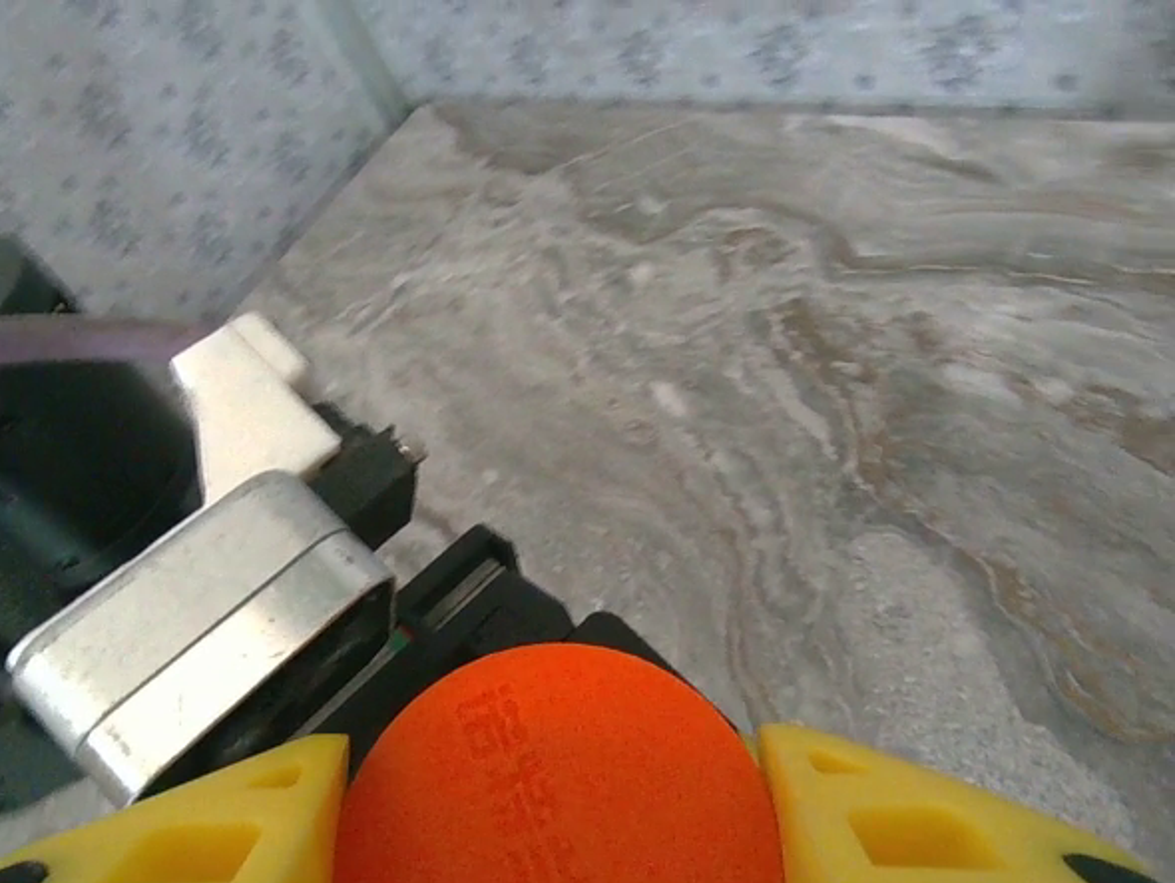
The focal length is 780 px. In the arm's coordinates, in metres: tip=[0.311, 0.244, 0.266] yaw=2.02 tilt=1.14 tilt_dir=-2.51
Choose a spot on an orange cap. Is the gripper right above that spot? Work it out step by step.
Orange cap: at (562, 806)
Going straight down, the gripper lands at: (549, 773)
Gap right in the image: about 0.007 m
Gap up in the image: about -0.009 m
Image right, in the arm's axes = (cos(yaw), sin(yaw)) = (cos(2.02), sin(2.02)) = (-0.434, 0.901)
Image up, in the arm's axes = (-sin(yaw), cos(yaw)) = (-0.901, -0.434)
Move = gap right * image right + gap up * image up = 0.007 * (-0.434, 0.901) + (-0.009) * (-0.901, -0.434) = (0.005, 0.010) m
Target = tip + move = (0.311, 0.244) + (0.005, 0.010) = (0.316, 0.254) m
Length of the move = sqrt(0.005^2 + 0.010^2) = 0.011 m
Lined up (within 0.02 m)? 0.011 < 0.02, so yes
